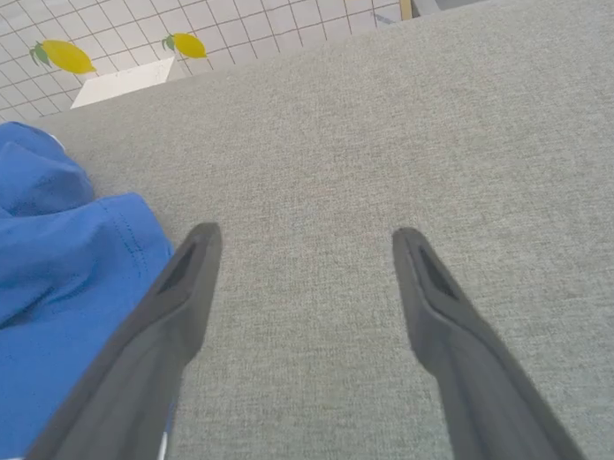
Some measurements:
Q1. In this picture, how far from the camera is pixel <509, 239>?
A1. The z-distance from the camera to pixel <509, 239> is 7.3 in.

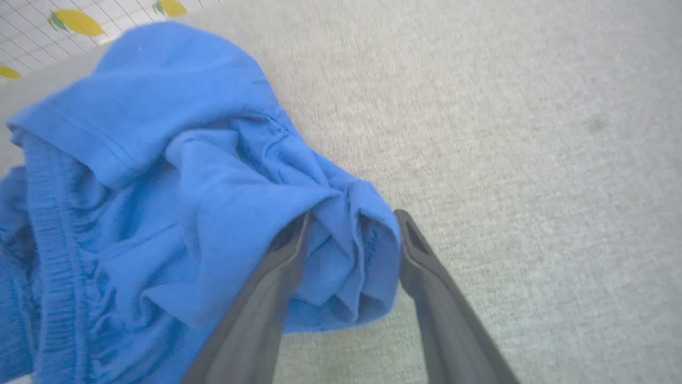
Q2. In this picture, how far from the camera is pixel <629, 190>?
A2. The z-distance from the camera to pixel <629, 190> is 5.1 in.

